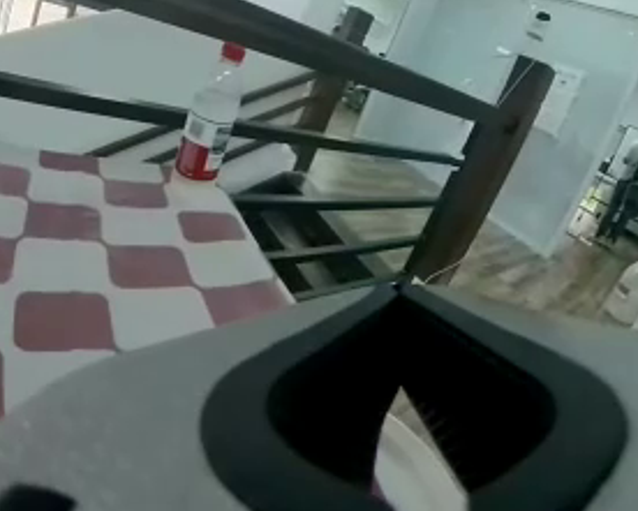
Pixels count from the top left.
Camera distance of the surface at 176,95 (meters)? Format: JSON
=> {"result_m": 1.951}
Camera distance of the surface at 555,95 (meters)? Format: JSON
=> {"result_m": 2.747}
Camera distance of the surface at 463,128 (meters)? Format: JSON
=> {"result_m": 3.312}
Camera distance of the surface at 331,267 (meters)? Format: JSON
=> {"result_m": 2.163}
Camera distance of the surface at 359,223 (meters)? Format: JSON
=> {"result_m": 2.714}
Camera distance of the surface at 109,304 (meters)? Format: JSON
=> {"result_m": 0.353}
